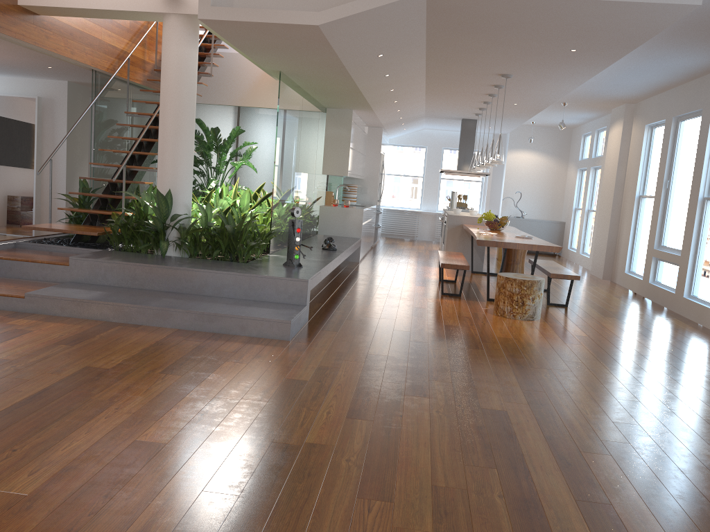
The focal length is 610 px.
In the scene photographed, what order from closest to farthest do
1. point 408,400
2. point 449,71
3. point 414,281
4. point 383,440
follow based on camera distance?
point 383,440
point 408,400
point 449,71
point 414,281

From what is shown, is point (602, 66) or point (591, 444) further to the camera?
point (602, 66)

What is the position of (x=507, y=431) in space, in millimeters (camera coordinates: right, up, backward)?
(779, -842, -3132)

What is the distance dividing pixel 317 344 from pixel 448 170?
733 cm

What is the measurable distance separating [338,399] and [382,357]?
941 millimetres

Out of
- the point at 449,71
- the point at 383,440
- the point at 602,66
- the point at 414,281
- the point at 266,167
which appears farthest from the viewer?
the point at 266,167

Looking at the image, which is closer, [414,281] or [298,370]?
[298,370]

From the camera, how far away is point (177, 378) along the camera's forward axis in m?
3.53

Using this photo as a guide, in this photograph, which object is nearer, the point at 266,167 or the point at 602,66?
the point at 602,66

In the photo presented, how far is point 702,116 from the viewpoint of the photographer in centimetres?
692

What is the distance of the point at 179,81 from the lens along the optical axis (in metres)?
5.64

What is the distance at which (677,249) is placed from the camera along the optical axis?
24.4 ft

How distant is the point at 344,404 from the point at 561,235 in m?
10.8

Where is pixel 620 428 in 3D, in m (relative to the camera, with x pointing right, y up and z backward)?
(1.42, -0.87, -3.30)

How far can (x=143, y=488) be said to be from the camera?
90.2 inches

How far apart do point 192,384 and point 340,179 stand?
27.5 feet

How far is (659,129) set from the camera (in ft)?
27.8

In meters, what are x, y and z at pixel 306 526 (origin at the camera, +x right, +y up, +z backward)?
(-0.17, -0.90, -2.13)

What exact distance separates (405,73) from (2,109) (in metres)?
6.21

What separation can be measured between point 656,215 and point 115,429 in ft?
24.1

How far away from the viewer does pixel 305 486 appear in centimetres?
240

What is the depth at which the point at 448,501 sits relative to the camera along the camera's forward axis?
2378 millimetres

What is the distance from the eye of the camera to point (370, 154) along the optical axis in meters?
11.7
